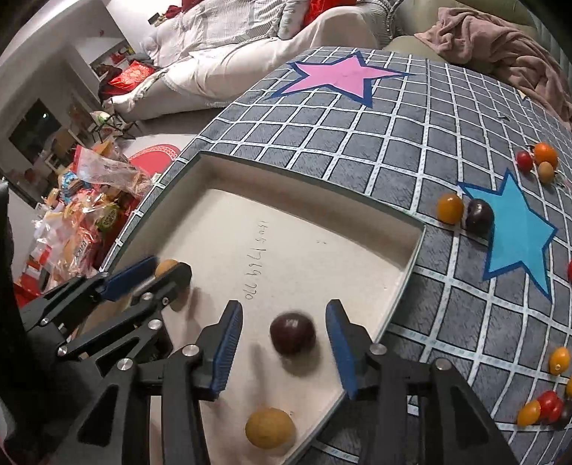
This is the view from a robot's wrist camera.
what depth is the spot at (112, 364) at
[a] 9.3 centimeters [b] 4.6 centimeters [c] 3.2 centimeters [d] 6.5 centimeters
d

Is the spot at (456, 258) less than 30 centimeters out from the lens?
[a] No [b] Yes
b

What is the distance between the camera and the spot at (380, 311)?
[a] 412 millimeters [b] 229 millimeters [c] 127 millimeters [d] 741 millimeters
c

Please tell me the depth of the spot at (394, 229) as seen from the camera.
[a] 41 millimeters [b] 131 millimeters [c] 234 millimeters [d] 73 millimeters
b

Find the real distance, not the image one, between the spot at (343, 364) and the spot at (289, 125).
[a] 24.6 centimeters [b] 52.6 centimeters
a

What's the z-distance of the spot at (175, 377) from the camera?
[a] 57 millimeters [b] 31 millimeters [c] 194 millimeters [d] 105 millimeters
a

